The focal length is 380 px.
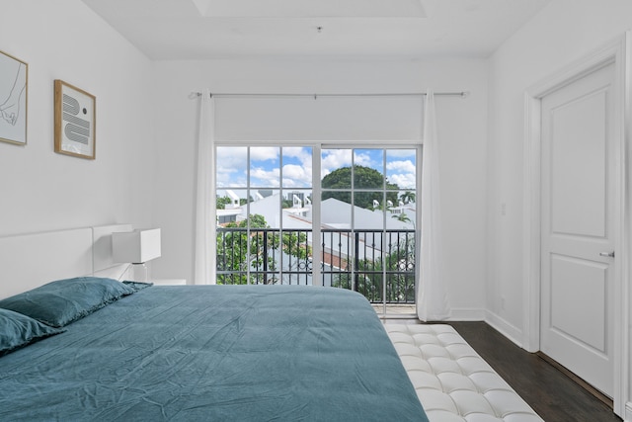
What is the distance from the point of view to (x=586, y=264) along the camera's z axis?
254 cm

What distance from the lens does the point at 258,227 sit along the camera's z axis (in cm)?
402

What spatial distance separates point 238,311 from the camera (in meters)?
1.89

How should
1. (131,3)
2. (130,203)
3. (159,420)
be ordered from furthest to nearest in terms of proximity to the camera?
(130,203)
(131,3)
(159,420)

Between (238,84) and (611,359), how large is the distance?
3.80m

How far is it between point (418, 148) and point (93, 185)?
306 cm

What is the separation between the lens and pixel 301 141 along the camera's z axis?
3.97 meters

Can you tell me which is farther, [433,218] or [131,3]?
[433,218]

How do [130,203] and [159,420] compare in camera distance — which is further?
[130,203]

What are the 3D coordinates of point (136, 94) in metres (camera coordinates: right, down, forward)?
(-1.73, -1.13, 3.64)

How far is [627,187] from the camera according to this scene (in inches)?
82.3

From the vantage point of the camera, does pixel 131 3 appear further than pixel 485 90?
No

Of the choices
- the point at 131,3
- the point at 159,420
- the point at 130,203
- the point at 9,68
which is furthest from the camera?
the point at 130,203

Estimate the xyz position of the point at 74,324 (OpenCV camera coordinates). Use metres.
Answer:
(-1.12, 0.53, 1.75)

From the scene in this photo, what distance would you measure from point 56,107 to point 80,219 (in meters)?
0.79

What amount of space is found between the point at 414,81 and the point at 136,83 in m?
2.77

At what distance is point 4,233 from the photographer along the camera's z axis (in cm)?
209

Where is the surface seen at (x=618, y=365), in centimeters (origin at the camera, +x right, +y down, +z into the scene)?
(169, 86, 211)

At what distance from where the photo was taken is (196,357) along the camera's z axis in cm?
130

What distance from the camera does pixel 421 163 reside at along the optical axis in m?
4.01

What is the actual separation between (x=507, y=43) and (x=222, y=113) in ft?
9.31

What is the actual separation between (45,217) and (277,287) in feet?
5.06

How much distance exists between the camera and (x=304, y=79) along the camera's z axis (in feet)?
12.9
